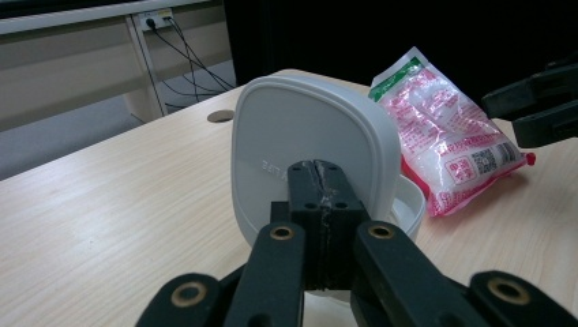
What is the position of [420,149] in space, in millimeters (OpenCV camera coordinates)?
(135, -15, 304)

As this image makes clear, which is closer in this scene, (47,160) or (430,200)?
(430,200)

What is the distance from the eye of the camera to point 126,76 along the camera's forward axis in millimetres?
1515

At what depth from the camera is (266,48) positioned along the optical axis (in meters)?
1.315

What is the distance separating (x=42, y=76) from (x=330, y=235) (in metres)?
1.709

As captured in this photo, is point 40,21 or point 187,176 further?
point 40,21

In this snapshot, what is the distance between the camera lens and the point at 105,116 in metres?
2.103

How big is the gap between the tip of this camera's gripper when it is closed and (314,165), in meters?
0.007

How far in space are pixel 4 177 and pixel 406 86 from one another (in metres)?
2.015

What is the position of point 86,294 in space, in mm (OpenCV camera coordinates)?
(-166, 108, 240)

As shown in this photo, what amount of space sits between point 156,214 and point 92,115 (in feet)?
7.475

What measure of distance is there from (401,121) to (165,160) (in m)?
0.303

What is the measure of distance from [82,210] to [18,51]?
1.375 m

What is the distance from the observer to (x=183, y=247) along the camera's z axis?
275 millimetres

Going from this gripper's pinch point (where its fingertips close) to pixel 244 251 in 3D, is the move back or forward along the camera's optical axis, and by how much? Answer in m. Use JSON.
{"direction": "forward", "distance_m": 0.153}

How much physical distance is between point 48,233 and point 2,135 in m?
2.331

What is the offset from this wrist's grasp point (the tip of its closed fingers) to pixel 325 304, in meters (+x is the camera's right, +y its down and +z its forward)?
(0.017, 0.098, 0.108)

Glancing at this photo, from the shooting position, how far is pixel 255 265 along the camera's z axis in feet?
0.201

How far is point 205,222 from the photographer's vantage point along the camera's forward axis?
11.72 inches

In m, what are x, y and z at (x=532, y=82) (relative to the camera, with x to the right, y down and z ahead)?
(0.220, -0.073, 0.265)

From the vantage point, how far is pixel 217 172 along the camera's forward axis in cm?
36.7

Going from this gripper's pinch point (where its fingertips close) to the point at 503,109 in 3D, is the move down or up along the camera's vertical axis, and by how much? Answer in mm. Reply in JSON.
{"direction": "up", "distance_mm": 58}

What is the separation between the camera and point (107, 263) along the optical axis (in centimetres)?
26.4

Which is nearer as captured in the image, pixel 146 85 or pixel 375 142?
pixel 375 142

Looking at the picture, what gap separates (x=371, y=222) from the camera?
0.078 m

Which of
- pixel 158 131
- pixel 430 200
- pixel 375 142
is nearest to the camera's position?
pixel 375 142

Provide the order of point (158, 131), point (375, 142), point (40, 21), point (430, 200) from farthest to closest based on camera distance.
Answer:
point (40, 21) → point (158, 131) → point (430, 200) → point (375, 142)
